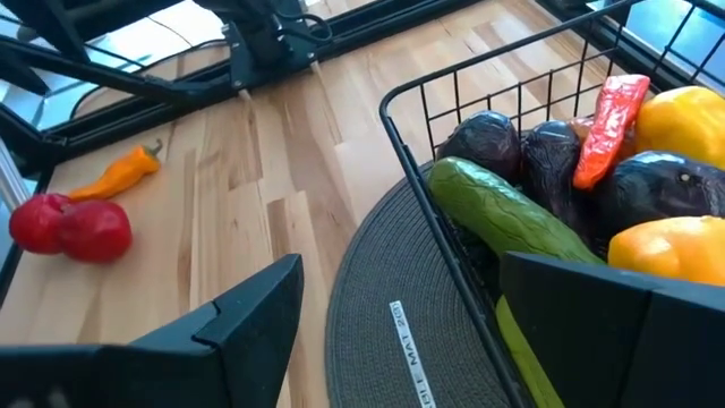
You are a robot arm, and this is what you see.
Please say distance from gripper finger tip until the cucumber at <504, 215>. 0.108 m.
